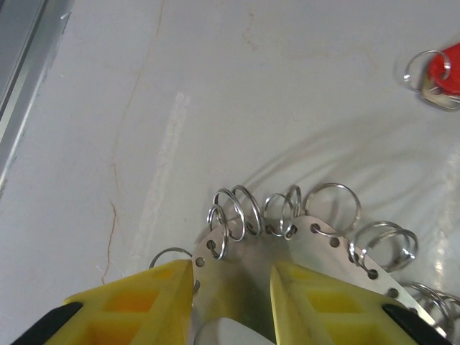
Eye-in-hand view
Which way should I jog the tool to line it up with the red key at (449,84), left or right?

right

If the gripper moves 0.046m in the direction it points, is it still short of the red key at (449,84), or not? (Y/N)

Y

